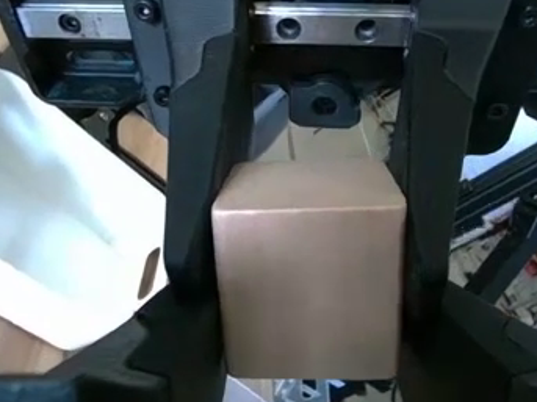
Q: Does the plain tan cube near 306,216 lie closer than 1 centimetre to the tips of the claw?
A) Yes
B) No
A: B
